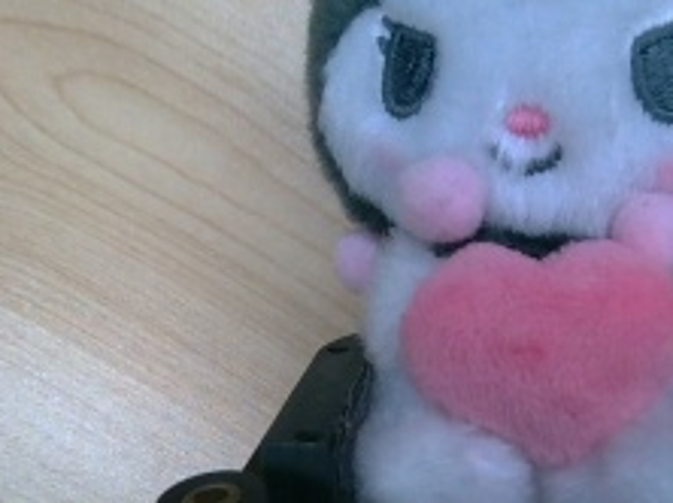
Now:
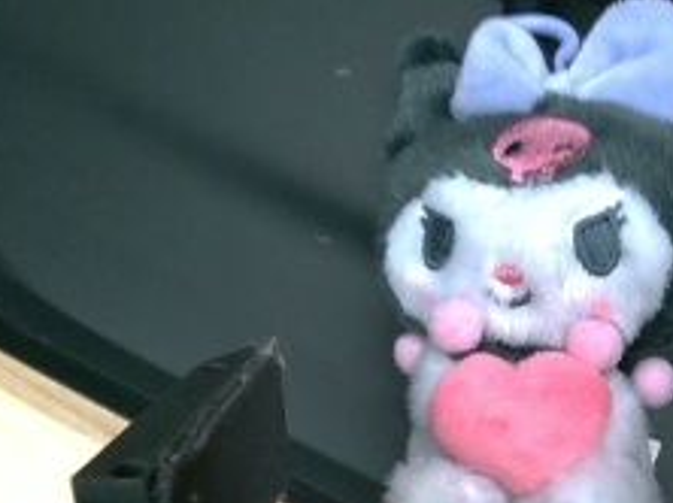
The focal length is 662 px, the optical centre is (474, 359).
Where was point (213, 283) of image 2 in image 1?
out of view
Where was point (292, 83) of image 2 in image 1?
out of view
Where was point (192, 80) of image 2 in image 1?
out of view
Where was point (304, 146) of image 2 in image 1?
out of view
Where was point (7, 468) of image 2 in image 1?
out of view
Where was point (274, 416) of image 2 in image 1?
on the gripper
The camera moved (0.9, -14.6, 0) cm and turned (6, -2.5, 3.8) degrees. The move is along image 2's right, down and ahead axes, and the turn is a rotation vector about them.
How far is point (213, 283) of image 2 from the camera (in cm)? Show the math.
Same point in image 1: out of view, so can't triangulate
Depth by eye ≈ 16.9 cm
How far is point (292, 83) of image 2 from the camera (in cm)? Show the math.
Same point in image 1: out of view, so can't triangulate
Depth by eye ≈ 17.8 cm
